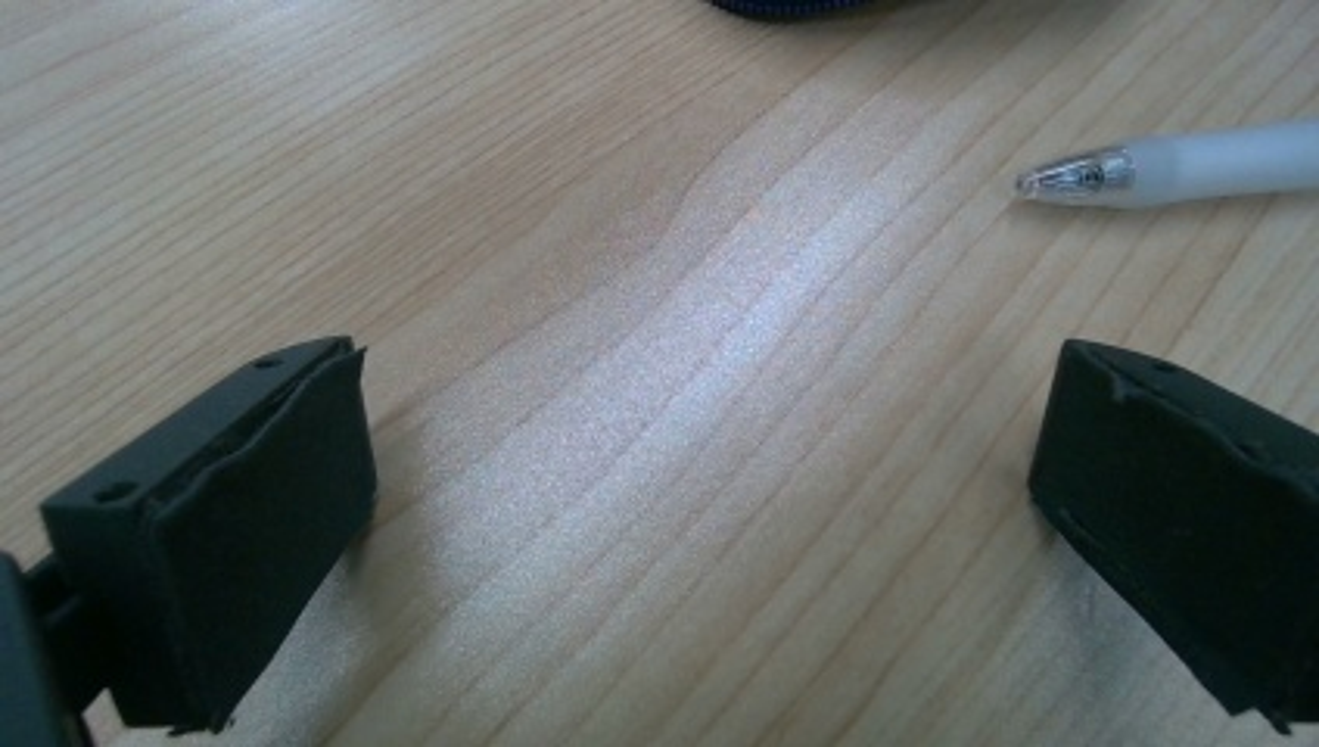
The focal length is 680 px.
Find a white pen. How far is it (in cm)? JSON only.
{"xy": [1161, 169], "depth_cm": 10.8}
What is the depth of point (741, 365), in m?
0.10
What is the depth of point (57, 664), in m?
0.05
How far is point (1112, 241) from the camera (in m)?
0.11
